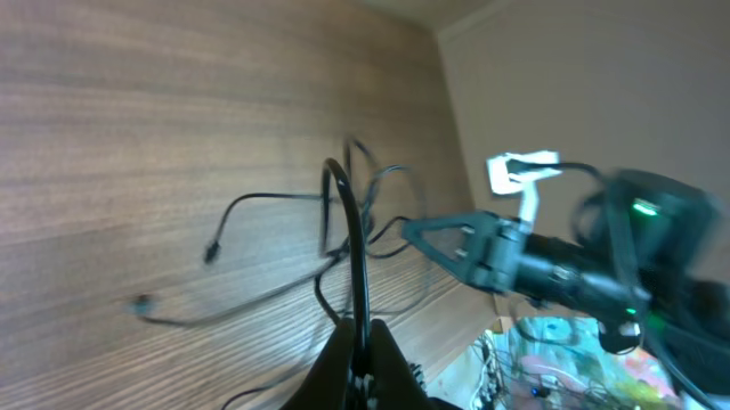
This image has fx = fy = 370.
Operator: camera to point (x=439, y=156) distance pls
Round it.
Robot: Approx. 89 centimetres
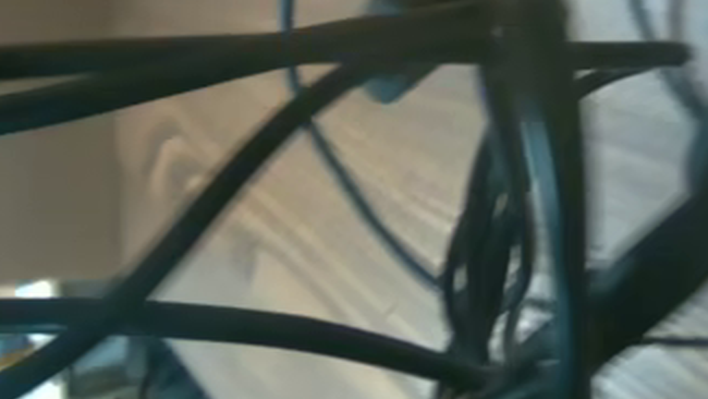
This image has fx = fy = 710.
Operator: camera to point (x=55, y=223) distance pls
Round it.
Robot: Approx. 77 centimetres
